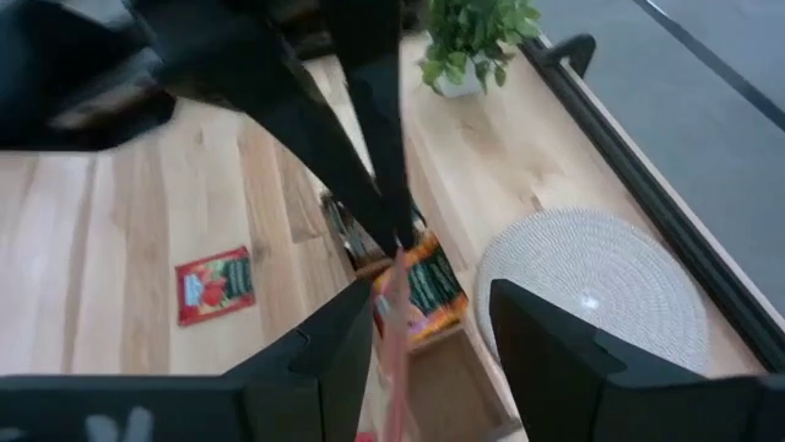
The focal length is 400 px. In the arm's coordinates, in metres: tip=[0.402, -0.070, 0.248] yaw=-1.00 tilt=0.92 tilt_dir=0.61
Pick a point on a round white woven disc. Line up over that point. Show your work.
Round white woven disc: pixel (573, 253)
Where the gripper would land: (420, 412)
Gap right in the picture ≈ 0.151 m
Gap up in the picture ≈ 0.139 m
Picture right, in the arm's axes = (cos(yaw), sin(yaw)) = (cos(-1.00), sin(-1.00)) = (0.540, -0.841)
Picture up, in the arm's axes = (-sin(yaw), cos(yaw)) = (0.841, 0.540)
Move = gap right · picture right + gap up · picture up = 0.151 · (0.540, -0.841) + 0.139 · (0.841, 0.540) = (0.198, -0.052) m
Goal = tip + move = (0.402, -0.070) + (0.198, -0.052) = (0.600, -0.122) m
Length of the move = √(0.198² + (-0.052)²) = 0.205 m
Lined up to begin with (within 0.02 m)? 0.205 ≥ 0.02, so no
